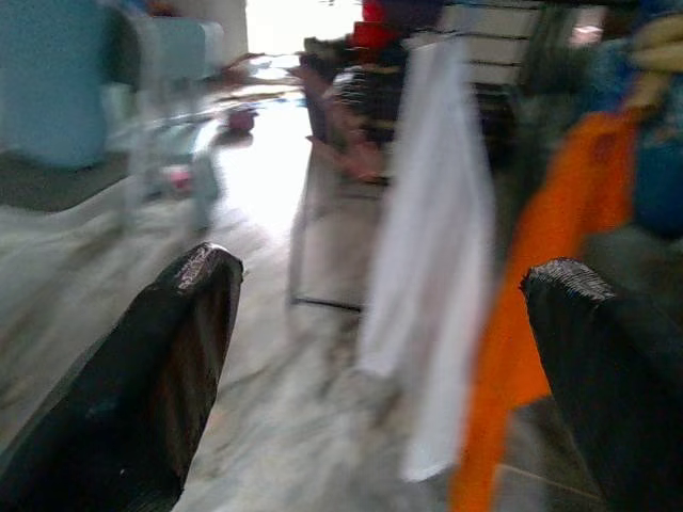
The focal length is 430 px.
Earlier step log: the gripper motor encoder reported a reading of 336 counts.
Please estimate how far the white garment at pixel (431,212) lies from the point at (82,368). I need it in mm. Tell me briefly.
About 466 millimeters apart.
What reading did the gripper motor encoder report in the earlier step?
336 counts
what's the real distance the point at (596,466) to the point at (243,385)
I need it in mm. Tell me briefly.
About 970 millimeters.
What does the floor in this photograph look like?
The floor is a pale, glossy surface with grey and brownish marbling.
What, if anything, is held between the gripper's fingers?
Nothing appears to be held.
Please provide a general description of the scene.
The photograph shows a blurred indoor view with various fabrics hanging on the right and light blue chairs on the left. A bright opening is visible in the background, and two dark gripper fingers extend into the foreground.
